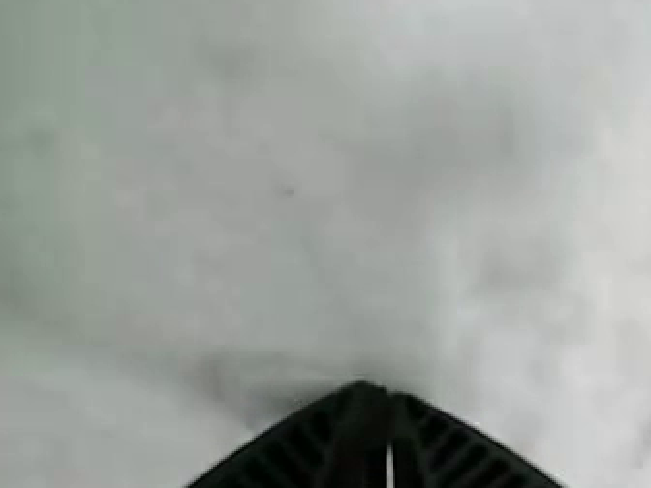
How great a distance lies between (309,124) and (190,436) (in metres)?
0.073

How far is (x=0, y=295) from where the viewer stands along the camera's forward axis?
0.175 metres

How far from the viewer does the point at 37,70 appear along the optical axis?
15.6 cm

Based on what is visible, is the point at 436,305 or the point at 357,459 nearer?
the point at 357,459

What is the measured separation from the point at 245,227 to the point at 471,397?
0.183ft

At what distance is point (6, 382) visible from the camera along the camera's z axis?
0.602 feet

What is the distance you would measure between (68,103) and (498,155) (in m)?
0.074

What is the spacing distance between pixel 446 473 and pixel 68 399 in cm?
9.8

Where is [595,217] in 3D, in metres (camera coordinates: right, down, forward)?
(0.049, -0.005, 0.154)

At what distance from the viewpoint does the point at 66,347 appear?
7.01 inches

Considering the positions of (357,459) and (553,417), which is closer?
(357,459)

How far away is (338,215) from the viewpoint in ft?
0.525

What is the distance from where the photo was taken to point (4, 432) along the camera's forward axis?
18.9 cm

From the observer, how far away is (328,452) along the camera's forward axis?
0.120m

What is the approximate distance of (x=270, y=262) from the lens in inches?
6.52

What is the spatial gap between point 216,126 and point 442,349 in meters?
0.059

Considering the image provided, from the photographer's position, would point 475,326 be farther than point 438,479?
Yes

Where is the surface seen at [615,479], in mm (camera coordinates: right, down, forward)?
(60, 49, 176)

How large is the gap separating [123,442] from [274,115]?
0.258 feet

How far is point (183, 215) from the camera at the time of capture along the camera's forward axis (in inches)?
6.45

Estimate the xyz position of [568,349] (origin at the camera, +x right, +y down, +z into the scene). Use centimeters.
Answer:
(4.7, 2.0, 16.5)
